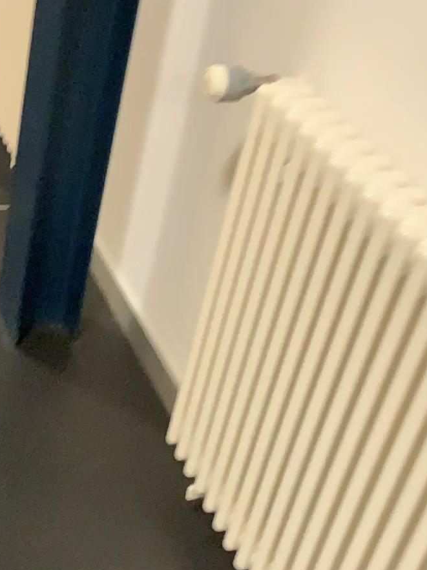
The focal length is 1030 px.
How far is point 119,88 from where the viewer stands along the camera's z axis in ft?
7.43

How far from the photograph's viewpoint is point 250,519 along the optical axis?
5.80ft

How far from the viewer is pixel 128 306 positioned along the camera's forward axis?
8.01 ft

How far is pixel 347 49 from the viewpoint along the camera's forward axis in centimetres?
163

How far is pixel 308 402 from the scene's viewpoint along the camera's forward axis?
1.57 metres

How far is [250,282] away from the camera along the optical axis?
171cm

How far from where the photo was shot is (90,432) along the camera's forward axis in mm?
2110

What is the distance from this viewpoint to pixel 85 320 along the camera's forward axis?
8.03ft

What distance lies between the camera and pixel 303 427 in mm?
1588
